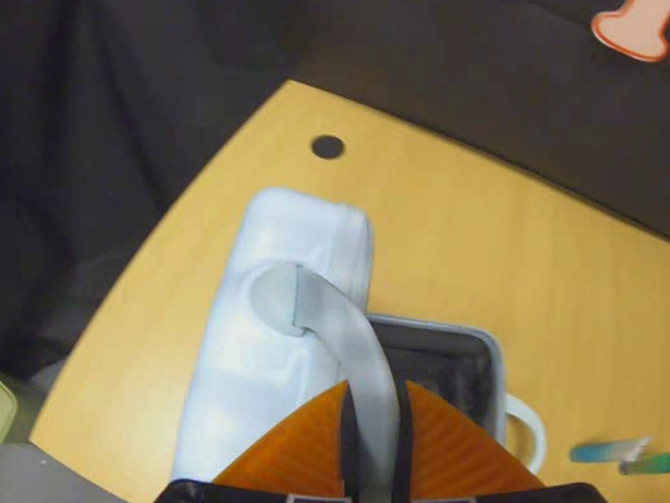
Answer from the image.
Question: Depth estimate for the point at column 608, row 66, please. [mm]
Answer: The point at column 608, row 66 is at a depth of 389 millimeters.

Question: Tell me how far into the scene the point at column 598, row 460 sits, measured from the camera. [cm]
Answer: Looking through the camera, the point at column 598, row 460 is about 36 centimeters away.

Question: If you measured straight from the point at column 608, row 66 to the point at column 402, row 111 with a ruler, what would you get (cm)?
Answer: The vector from the point at column 608, row 66 to the point at column 402, row 111 has a length of 34 centimeters.

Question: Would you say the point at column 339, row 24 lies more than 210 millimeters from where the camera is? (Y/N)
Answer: Y

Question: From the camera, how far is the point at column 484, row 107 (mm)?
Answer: The distance from the camera to the point at column 484, row 107 is 552 millimeters.

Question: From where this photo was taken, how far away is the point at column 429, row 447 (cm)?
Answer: The camera sees the point at column 429, row 447 at a depth of 9 centimeters.

